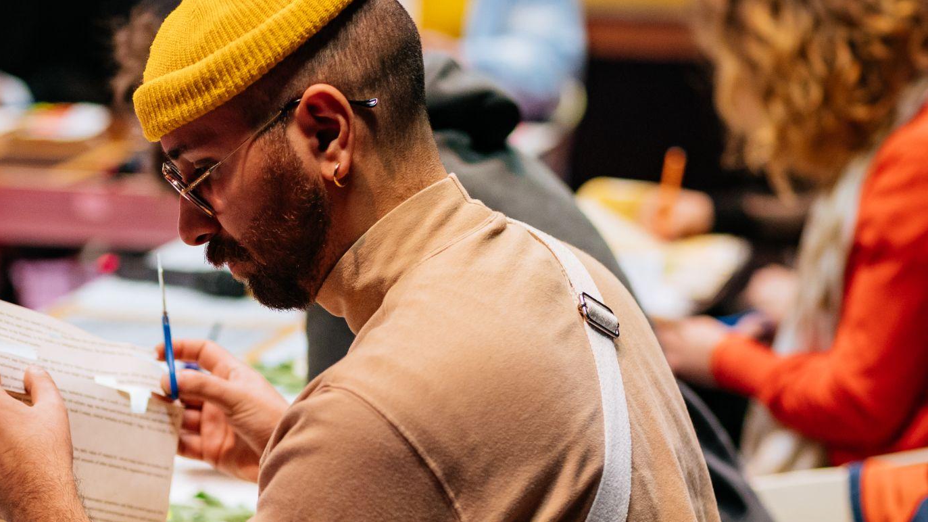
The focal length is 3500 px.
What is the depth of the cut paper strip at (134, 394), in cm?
285.4
